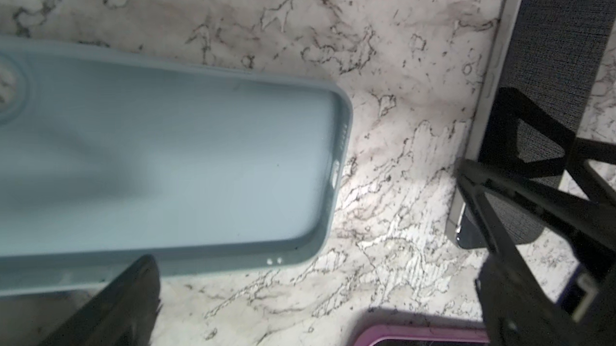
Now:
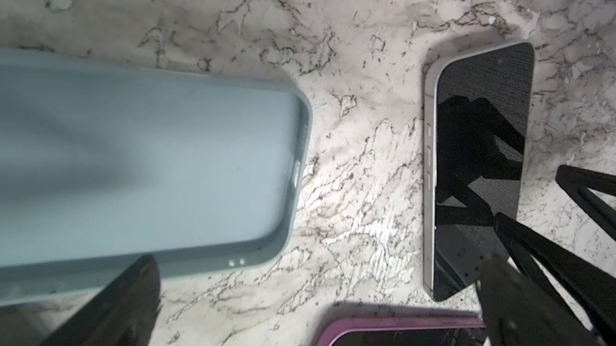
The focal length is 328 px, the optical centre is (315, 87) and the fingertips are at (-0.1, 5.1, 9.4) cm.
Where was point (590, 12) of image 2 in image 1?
out of view
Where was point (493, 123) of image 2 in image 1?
[540, 122]
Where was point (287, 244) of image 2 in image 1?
[324, 245]
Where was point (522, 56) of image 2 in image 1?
[570, 57]
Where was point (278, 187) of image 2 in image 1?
[316, 186]
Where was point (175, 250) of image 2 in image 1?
[215, 245]
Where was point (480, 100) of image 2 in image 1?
[525, 98]
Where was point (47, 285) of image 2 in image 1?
[96, 274]
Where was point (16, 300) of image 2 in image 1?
[68, 287]
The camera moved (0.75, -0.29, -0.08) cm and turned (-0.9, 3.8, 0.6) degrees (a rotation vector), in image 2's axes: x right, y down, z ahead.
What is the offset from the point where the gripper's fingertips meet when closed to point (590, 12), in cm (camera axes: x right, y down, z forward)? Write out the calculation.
Same point in image 1: out of view, so can't triangulate
Estimated depth ≈ 21.1 cm
Right of the camera ≈ 17.7 cm
Down from the camera ≈ -4.6 cm
From the fingertips = (right, down, depth) - fingertips = (17.7, -4.6, 21.1) - (-0.1, 5.1, 9.4) = (17.8, -9.7, 11.7) cm
Would the fingertips close on that exact spot? no
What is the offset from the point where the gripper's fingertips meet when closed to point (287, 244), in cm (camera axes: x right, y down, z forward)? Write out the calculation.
Same point in image 1: (324, 245)
Lens distortion: small
Without the rotation = (324, 245) rotated by (0.9, -3.8, -0.6) degrees = (304, 239)
Disparity in x = 304 - 287 = 17 px
Pixels from centre = 304 - 315 = -11 px
Depth = (focal length · move right - pixels from centre · move ahead) / disparity = (328 · 0.75 - (-11) · (-0.08)) / 17 = (246 - 0.88) / 17 = 245.12 / 17 = 14.4 cm
Right of the camera ≈ -1.2 cm
Down from the camera ≈ 6.4 cm
From the fingertips = (right, down, depth) - fingertips = (-1.2, 6.4, 14.4) - (-0.1, 5.1, 9.4) = (-1.1, 1.3, 5.0) cm
Would the fingertips close on that exact spot? no
